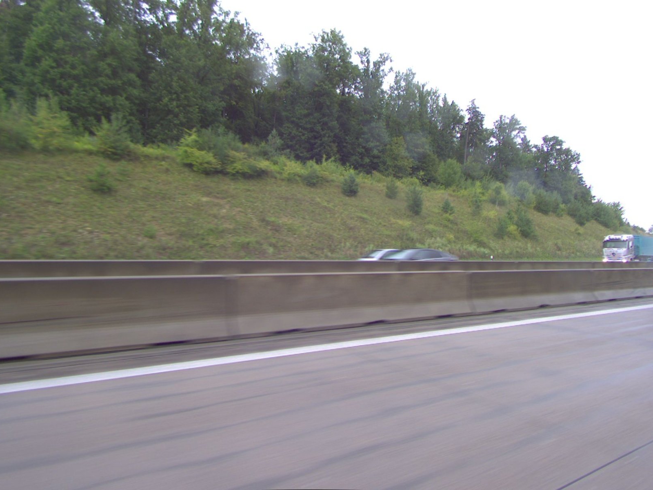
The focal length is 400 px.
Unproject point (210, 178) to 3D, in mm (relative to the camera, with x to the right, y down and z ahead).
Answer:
(-11048, -6102, 38033)

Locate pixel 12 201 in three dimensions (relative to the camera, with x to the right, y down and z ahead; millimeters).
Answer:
(-20748, -2772, 25937)

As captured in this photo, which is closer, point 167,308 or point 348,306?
point 167,308

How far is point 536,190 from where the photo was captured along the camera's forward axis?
79.2 meters

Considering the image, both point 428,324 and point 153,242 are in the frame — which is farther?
point 153,242

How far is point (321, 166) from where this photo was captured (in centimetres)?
4831

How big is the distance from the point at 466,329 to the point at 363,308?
196cm

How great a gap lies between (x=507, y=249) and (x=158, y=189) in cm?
4141

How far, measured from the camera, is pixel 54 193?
28.2m

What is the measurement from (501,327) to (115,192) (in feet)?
101

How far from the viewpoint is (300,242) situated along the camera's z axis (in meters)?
34.6

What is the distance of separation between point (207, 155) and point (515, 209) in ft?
149

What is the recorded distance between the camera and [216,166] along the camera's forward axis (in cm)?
3940

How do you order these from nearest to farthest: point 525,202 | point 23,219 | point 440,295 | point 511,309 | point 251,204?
1. point 440,295
2. point 511,309
3. point 23,219
4. point 251,204
5. point 525,202

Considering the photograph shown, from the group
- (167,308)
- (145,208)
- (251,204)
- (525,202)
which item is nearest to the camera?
(167,308)

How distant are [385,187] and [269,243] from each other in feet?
77.2

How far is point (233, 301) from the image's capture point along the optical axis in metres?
6.72

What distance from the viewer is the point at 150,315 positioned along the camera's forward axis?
19.7 ft

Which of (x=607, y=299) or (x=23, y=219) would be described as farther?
(x=23, y=219)

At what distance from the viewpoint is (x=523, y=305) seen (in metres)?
11.0

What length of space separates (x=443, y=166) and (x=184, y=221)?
41319 mm

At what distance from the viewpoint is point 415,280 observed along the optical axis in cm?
899

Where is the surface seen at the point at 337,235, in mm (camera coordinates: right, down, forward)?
(1012, -878, 37707)
